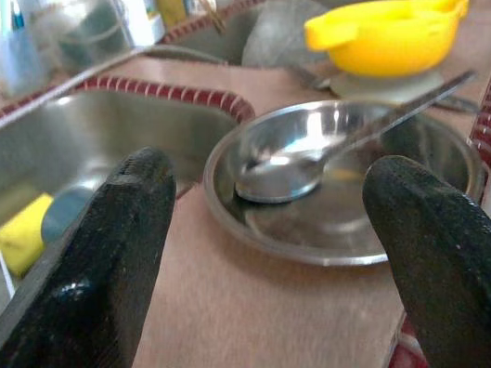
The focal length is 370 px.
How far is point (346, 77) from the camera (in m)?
0.34
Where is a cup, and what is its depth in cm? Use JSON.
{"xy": [12, 68], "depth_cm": 47.3}
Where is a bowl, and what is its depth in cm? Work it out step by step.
Position in the image: (398, 37)
Endpoints: (307, 45), (455, 32)
Span in the image = √((455 - 307)² + (45 - 32)²) = 149 px
Physical span ≈ 11.4 cm
Depth = focal length × physical span / span in the image = 370 × 11.4 / 149 = 28.3 cm
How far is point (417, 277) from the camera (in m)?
0.08
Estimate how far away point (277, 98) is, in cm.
35.9
